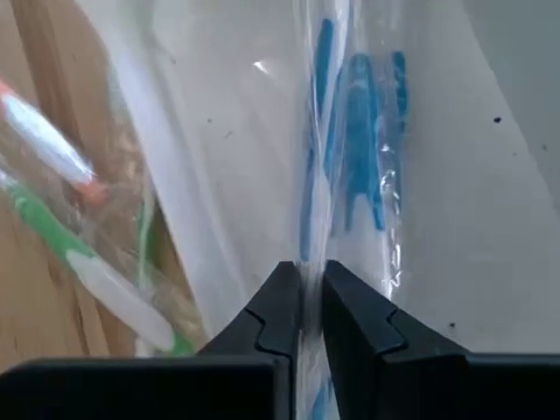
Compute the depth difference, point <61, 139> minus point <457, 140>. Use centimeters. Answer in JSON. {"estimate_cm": 2.9}
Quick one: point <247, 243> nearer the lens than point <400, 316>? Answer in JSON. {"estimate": false}
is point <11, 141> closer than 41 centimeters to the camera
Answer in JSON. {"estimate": true}
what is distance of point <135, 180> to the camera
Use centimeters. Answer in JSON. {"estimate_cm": 17.7}
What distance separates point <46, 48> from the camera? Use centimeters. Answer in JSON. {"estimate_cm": 18.7}
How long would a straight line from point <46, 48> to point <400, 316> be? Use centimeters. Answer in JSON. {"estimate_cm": 20.9}
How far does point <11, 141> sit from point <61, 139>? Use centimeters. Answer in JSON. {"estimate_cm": 2.6}
